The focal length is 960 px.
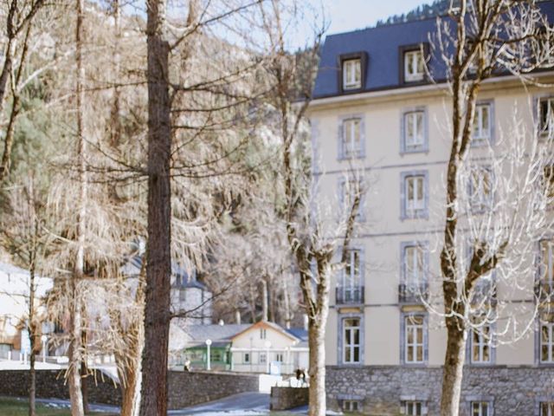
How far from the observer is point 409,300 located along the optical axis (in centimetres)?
3353

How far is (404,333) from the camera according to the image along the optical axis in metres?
33.7

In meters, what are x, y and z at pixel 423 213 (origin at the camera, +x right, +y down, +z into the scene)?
(5.17, 0.20, 33.72)

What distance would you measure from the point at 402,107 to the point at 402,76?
112cm

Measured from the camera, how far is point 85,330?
1817cm

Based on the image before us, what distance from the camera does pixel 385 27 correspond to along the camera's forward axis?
3544cm

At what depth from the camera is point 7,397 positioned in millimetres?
35344

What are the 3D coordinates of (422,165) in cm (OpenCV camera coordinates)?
(520, -153, 3409)

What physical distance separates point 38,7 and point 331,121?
25.5 meters

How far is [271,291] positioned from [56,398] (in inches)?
1263

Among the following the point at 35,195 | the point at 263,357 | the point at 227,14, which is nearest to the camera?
the point at 227,14

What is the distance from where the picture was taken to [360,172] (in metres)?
33.3

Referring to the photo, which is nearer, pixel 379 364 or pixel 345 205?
pixel 345 205

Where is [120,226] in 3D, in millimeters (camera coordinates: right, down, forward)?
(-3043, 362, 18641)

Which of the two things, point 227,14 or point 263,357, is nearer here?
point 227,14

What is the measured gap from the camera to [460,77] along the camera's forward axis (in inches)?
583

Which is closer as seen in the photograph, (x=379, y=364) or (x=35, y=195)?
(x=35, y=195)

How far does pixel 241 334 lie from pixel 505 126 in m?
30.7

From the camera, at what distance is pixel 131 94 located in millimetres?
18203

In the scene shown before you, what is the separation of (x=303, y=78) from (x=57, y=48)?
4.27m

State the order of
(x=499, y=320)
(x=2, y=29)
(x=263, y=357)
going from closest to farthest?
(x=2, y=29)
(x=499, y=320)
(x=263, y=357)

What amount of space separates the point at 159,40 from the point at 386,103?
24.9 metres

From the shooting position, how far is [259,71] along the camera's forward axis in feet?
37.8
